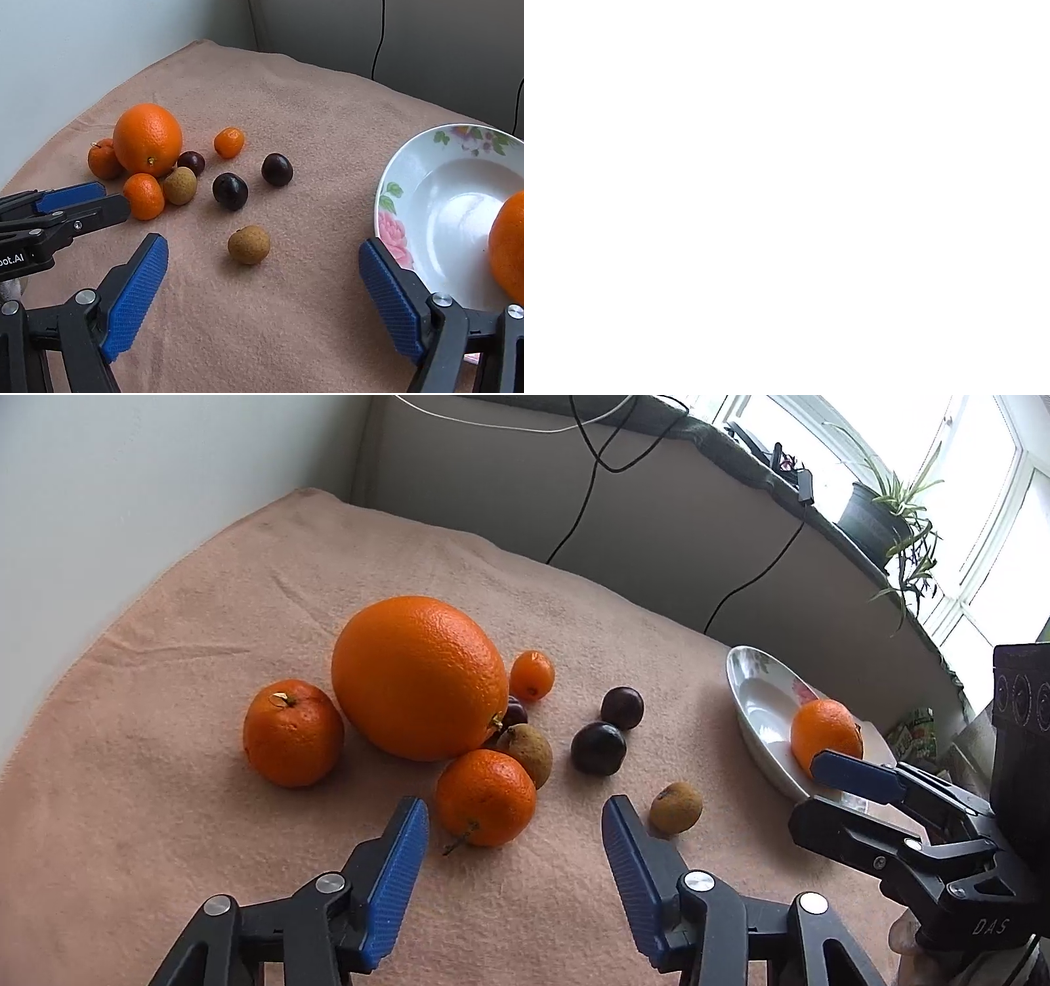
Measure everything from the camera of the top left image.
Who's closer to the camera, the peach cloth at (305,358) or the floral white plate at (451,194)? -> The peach cloth
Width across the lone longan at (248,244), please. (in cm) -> 2.8 centimetres
